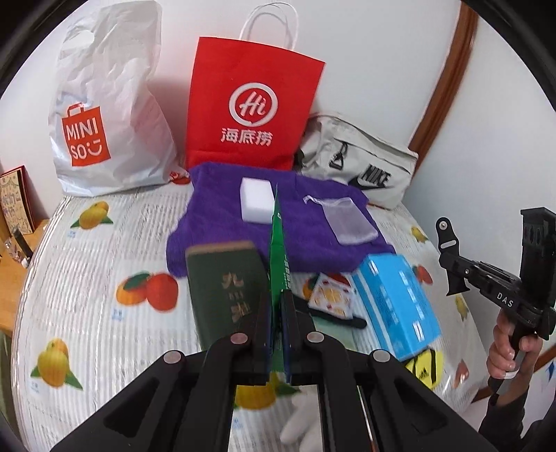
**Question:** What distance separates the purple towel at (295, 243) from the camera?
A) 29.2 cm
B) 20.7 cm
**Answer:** A)

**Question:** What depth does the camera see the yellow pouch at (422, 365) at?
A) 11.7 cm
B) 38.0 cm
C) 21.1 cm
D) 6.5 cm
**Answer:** C)

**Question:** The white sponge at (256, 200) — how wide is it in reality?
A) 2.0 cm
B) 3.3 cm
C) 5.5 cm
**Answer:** C)

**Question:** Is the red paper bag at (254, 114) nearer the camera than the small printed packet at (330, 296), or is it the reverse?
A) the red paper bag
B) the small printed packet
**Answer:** B)

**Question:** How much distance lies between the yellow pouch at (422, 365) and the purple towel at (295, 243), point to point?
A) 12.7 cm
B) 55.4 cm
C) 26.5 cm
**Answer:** C)

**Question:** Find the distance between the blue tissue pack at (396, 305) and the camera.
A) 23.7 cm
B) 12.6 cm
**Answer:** A)

